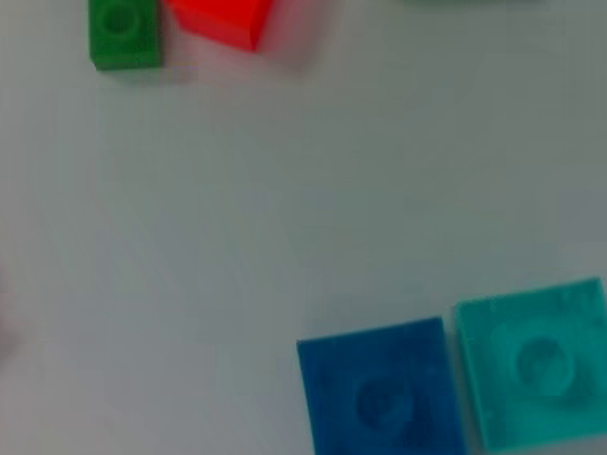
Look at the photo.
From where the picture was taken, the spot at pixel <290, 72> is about 23.3 centimeters away.
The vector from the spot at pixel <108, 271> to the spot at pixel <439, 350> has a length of 7.8 centimeters.
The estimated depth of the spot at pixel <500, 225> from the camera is 22.7 centimeters.
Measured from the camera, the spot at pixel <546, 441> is 21.1 centimeters away.
